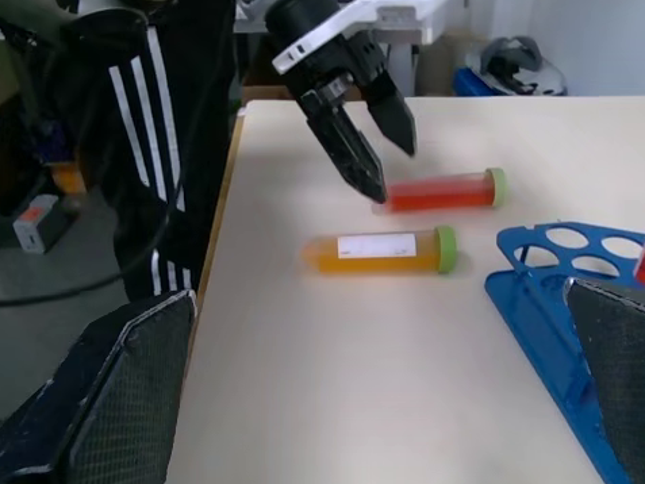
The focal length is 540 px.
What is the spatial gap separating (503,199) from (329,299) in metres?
0.205

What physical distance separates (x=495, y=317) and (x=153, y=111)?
0.600 meters

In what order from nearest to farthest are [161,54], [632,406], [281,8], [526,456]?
[632,406]
[526,456]
[281,8]
[161,54]

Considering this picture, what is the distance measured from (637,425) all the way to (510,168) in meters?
0.487

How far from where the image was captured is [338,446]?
0.280m

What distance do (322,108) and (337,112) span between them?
0.011 meters

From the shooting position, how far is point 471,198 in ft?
1.502

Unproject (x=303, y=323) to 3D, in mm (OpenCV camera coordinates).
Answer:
(-12, 55, 359)

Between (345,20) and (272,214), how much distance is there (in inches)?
7.23

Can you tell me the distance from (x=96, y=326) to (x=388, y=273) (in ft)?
1.090

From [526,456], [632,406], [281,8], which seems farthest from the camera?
[281,8]

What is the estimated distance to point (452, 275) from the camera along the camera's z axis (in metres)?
0.396

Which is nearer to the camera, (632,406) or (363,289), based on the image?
(632,406)

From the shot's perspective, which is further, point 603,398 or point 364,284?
point 364,284

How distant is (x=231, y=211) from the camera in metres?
0.482

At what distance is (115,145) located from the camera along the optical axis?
0.811 metres

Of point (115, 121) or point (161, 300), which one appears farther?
point (115, 121)

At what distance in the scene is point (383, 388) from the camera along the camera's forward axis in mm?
312

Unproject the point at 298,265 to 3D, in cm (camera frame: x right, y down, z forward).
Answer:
(-1.8, 1.8, 41.2)

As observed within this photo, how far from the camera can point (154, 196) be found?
84.8 centimetres

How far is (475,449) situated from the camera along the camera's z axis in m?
0.276

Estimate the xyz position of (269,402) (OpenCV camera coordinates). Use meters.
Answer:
(-0.030, 0.092, 0.305)

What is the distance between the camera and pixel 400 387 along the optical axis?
0.312 m
